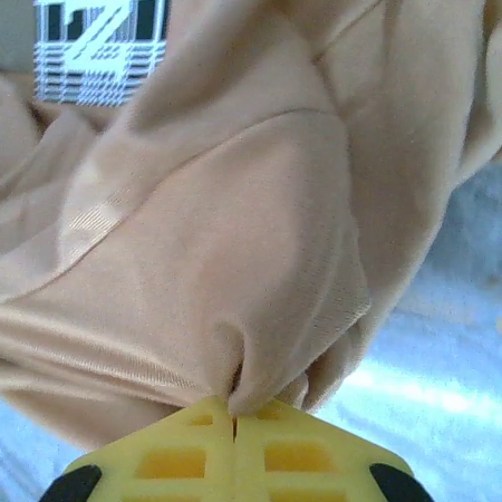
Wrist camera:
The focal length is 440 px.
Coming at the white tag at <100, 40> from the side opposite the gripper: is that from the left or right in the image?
left
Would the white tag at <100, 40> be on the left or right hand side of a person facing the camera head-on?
right
